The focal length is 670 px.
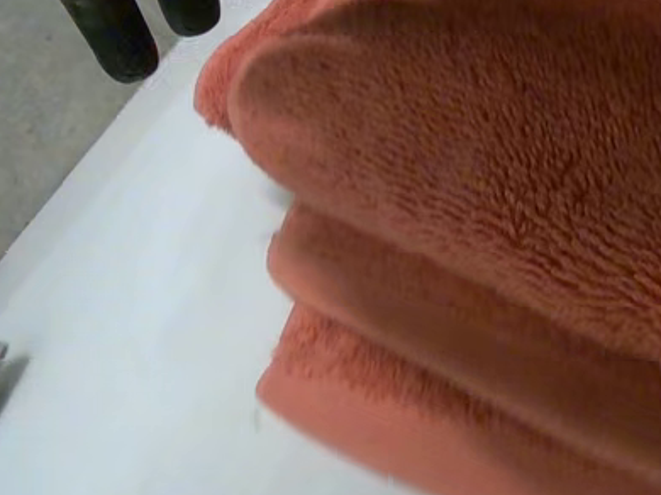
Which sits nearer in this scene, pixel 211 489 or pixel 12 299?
pixel 211 489

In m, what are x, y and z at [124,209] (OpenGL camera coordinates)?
(-0.126, 0.024, -0.423)

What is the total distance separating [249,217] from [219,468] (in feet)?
0.373

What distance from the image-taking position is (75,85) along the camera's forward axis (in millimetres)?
637

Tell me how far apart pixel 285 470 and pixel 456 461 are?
0.058 metres

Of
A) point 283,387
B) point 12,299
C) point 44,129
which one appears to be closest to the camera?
point 283,387

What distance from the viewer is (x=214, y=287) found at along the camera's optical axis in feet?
0.886

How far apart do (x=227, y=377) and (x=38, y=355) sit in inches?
7.73

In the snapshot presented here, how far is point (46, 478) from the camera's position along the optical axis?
0.914ft

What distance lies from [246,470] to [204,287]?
10.1cm

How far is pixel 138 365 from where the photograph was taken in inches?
10.96

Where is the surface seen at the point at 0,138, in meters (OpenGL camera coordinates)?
(-0.296, 0.099, -0.623)

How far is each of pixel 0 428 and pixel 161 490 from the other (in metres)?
0.177

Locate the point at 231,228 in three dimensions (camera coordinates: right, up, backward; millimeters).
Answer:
(-42, 9, -290)

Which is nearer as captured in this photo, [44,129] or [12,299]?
[12,299]

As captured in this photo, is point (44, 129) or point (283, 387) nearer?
point (283, 387)

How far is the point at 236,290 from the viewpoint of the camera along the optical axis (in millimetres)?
256

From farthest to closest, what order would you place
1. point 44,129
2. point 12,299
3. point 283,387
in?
point 44,129, point 12,299, point 283,387

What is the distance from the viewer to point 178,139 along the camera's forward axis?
16.80 inches

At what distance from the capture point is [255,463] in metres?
0.189

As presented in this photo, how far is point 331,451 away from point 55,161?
0.559m

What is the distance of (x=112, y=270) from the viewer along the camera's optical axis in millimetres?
368

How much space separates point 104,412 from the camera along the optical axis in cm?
27.5
